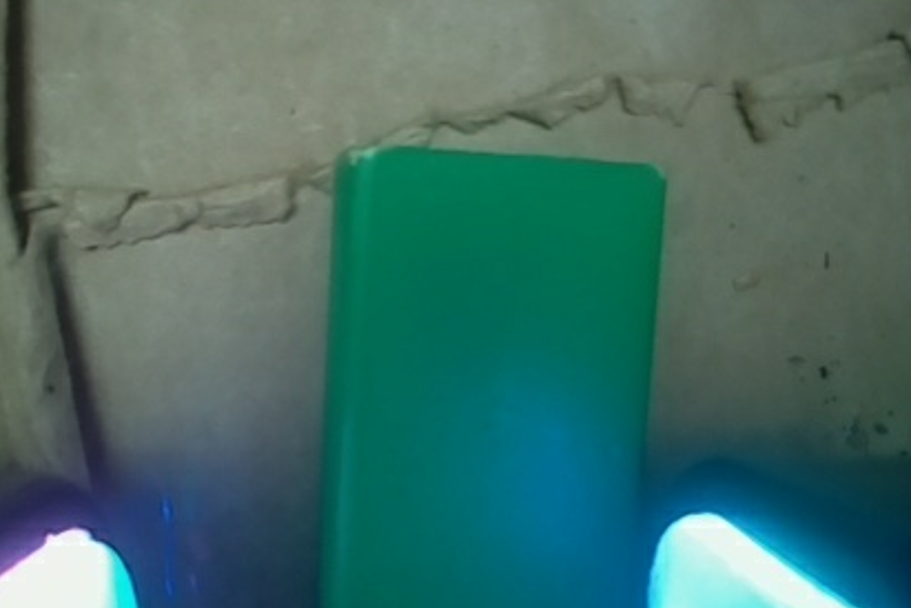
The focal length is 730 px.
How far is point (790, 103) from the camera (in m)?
0.077
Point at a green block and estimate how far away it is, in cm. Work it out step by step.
Location: (495, 278)
Opposite edges: (325, 468), (637, 486)
Size in the image = sqrt((637 - 325)^2 + (486 - 468)^2) = 313 px
True size: about 2.8 cm
Distance = focal length * true size / size in the image = 730 * 2.8 / 313 = 6.5 cm
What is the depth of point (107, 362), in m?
0.075
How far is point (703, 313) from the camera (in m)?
0.079
